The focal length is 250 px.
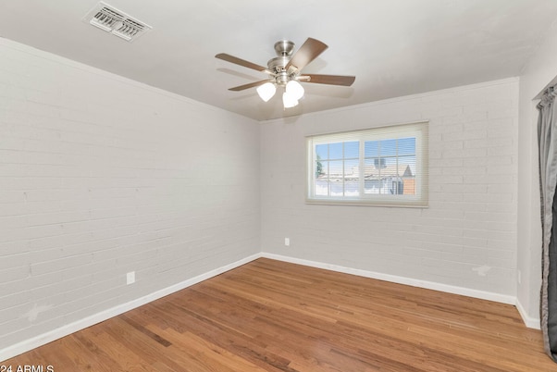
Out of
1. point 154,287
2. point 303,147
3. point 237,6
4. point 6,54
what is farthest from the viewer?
point 303,147

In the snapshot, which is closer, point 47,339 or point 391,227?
point 47,339

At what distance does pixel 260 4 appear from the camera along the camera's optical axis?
5.32 ft

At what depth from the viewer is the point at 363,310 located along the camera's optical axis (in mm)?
2693

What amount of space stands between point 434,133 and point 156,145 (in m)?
3.43

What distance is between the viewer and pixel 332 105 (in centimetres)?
377

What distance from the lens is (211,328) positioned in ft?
7.86

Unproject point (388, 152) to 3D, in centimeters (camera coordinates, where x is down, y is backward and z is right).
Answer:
(-47, -357, 155)

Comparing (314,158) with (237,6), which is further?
(314,158)

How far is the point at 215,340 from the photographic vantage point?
2.21 m

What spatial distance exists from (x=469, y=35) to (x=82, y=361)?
12.8 feet

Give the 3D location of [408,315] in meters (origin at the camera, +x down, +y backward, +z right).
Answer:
(1.33, -2.58, 1.34)

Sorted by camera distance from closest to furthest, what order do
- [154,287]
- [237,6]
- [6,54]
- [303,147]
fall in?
[237,6] → [6,54] → [154,287] → [303,147]

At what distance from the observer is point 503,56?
7.55 feet

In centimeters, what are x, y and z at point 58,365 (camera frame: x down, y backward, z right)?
(136, -192, -166)

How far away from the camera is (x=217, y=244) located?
3.85 metres

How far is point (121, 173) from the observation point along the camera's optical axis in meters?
2.75

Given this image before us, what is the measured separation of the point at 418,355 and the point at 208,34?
299 cm

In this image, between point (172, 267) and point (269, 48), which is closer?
point (269, 48)

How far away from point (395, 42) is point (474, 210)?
86.3 inches

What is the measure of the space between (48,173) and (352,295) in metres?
3.33

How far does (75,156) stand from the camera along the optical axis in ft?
7.89

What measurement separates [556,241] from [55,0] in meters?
3.92
